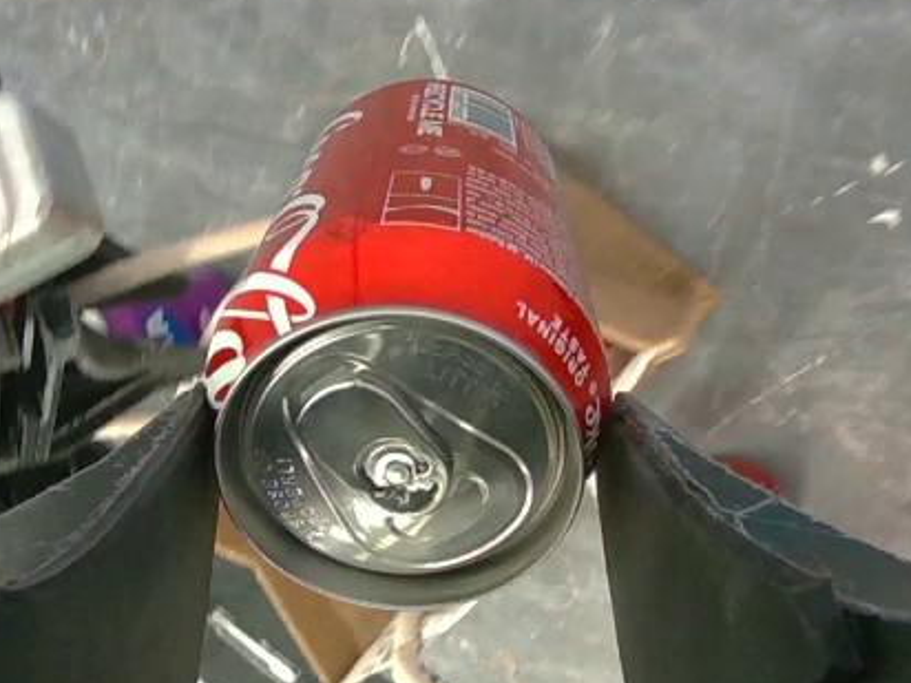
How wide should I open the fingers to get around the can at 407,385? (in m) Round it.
I'd say 0.06m.
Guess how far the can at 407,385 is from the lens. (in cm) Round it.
I'd estimate 12cm.
